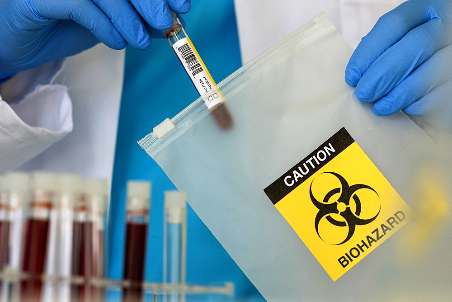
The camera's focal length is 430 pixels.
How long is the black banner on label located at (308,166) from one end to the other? Approximately 5.7 centimetres.
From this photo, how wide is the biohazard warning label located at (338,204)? Approximately 6.2 centimetres.
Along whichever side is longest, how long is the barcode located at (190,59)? Approximately 2.0 centimetres.
